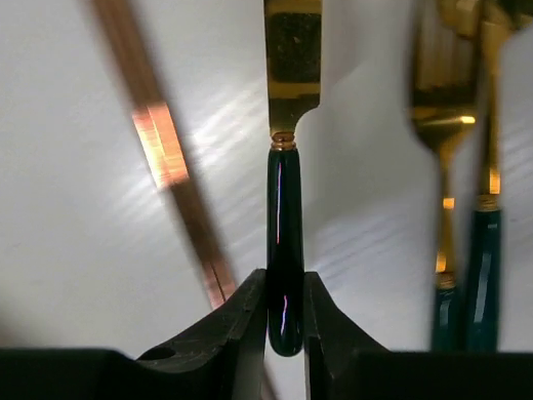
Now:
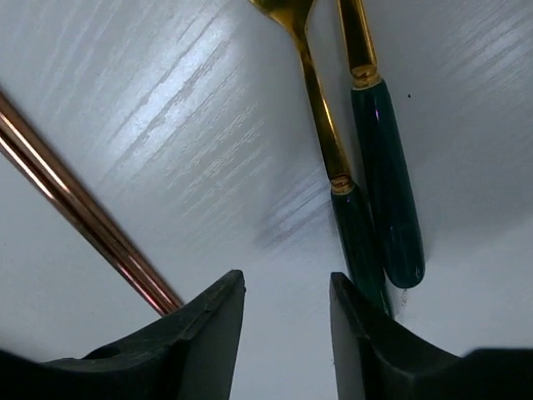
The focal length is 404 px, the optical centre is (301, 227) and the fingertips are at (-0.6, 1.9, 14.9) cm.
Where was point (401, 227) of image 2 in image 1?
[486, 323]
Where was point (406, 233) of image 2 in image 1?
[489, 328]
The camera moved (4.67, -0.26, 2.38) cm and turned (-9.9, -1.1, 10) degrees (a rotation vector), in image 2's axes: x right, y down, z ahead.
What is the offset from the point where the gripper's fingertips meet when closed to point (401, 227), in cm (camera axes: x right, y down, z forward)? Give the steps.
Same point in image 1: (486, 323)
Lens distortion: small
With the camera's turn undone = (486, 323) rotated by (9.9, 1.1, -10) degrees = (500, 219)
Shift in x = 500 − 401 = 99 px
Pixels from centre = 500 − 301 = 199 px
Depth = (focal length × move right − pixels from centre × move ahead) ÷ shift = (404 × 4.67 − 199 × 2.38) ÷ 99 = (1886.68 − 473.62) ÷ 99 = 1413.06 ÷ 99 = 14.3 cm
Right of the camera = (x − centre x) × depth ÷ focal length = (401 − 301) × 14.3 ÷ 404 = 3.5 cm
Down from the camera = (y − centre y) × depth ÷ focal length = (227 − 227) × 14.3 ÷ 404 = 0.0 cm
From the fingertips = (right, down, depth) − fingertips = (3.5, 0.0, 14.3) − (-0.6, 1.9, 14.9) = (4.1, -1.9, -0.6) cm
Is that point where the fingertips would close? maybe
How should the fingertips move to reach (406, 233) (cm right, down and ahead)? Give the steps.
Same point in image 1: (489, 328)
Lens distortion: small
With the camera's turn undone = (489, 328) rotated by (9.9, 1.1, -10) degrees = (503, 223)
Shift in x = 503 − 406 = 97 px
Pixels from centre = 503 − 301 = 202 px
Depth = (focal length × move right − pixels from centre × move ahead) ÷ shift = (404 × 4.67 − 202 × 2.38) ÷ 97 = (1886.68 − 480.76) ÷ 97 = 1405.92 ÷ 97 = 14.5 cm
Right of the camera = (x − centre x) × depth ÷ focal length = (406 − 301) × 14.5 ÷ 404 = 3.8 cm
Down from the camera = (y − centre y) × depth ÷ focal length = (233 − 227) × 14.5 ÷ 404 = 0.2 cm
From the fingertips = (right, down, depth) − fingertips = (3.8, 0.2, 14.5) − (-0.6, 1.9, 14.9) = (4.4, -1.7, -0.4) cm
Is that point where the fingertips would close? maybe
